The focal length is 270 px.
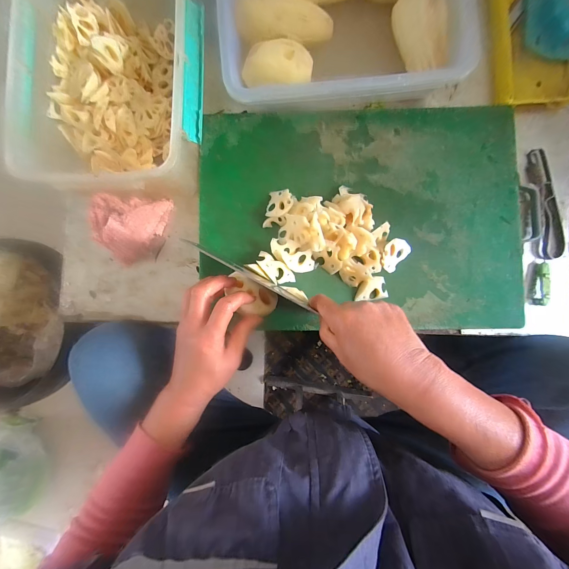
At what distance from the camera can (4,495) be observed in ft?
2.42

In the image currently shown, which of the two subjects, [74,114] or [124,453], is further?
[74,114]

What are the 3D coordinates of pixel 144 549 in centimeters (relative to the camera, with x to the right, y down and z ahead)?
(-8.6, 16.3, 16.6)

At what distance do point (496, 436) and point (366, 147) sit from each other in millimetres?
372

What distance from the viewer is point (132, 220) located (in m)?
0.38

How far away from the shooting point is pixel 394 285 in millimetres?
383

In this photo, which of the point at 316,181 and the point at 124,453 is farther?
the point at 316,181

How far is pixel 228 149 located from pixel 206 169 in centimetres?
4.4

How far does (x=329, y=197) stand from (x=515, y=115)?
0.30 m

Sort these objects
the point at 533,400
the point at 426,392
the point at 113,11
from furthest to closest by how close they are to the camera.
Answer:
the point at 113,11 > the point at 533,400 > the point at 426,392

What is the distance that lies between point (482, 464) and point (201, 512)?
23.0 cm

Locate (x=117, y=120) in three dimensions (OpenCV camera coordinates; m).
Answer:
(-0.224, -0.220, 0.362)

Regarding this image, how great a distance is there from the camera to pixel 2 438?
0.73m

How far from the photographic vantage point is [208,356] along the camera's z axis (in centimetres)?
29.4

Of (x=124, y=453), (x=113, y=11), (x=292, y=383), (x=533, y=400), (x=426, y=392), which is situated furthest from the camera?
(x=292, y=383)

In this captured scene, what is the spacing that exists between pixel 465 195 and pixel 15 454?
3.942 ft

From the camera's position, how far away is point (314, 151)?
1.297 ft

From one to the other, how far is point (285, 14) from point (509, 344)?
0.55 m

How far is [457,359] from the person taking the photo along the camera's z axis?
433 millimetres

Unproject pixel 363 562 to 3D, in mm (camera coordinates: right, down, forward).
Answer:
(45, 158, 153)

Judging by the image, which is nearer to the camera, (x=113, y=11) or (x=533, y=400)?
(x=533, y=400)

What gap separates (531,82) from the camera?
1.241ft

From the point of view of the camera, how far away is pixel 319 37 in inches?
14.89
